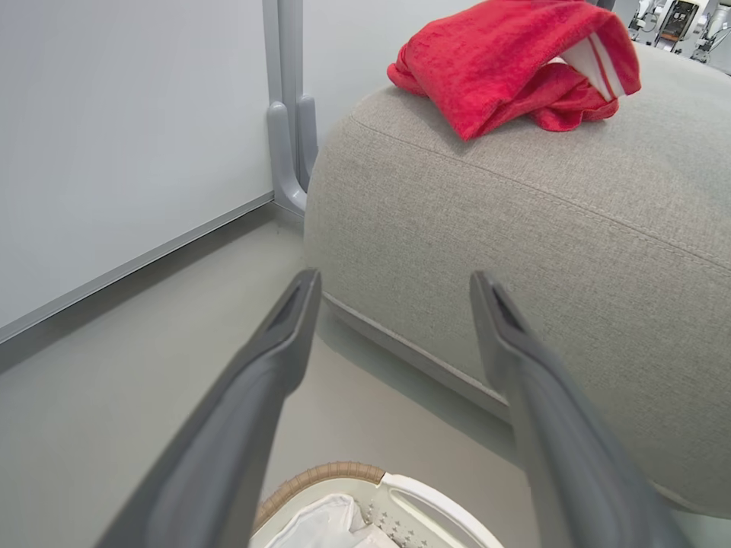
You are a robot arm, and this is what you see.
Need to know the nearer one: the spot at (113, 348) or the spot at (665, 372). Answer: spot at (665, 372)
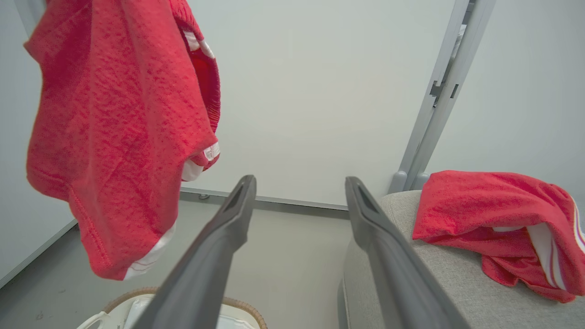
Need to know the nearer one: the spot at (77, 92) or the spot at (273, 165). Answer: spot at (77, 92)
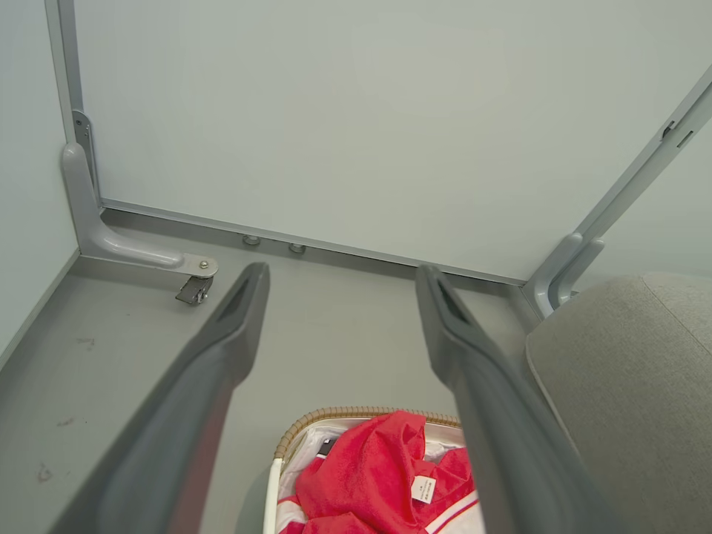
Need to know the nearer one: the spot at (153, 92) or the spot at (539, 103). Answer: spot at (153, 92)
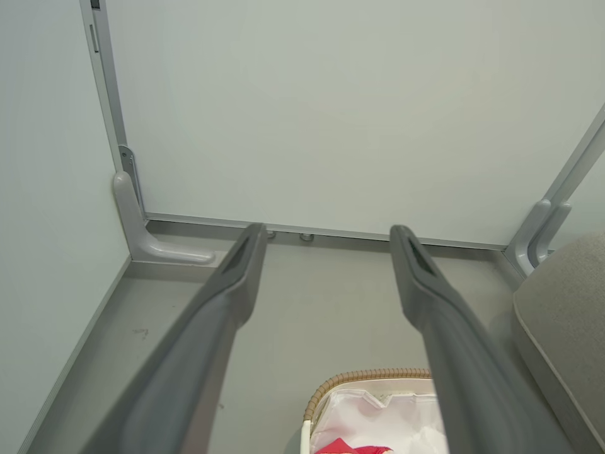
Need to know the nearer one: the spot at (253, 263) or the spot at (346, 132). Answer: spot at (253, 263)
